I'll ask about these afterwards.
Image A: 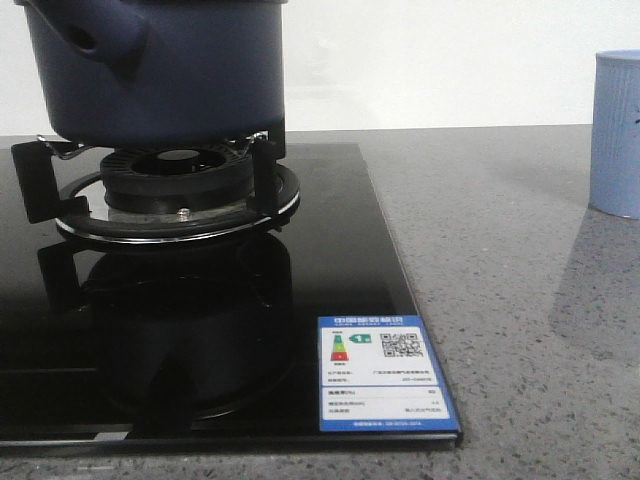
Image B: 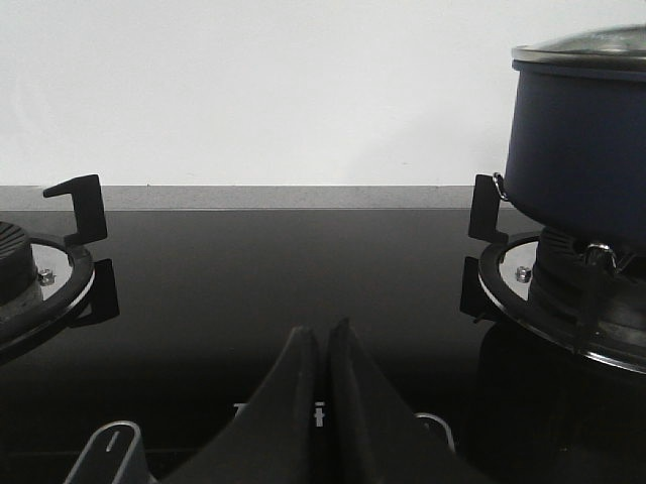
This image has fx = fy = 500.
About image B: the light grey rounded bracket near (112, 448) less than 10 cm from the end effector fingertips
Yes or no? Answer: Yes.
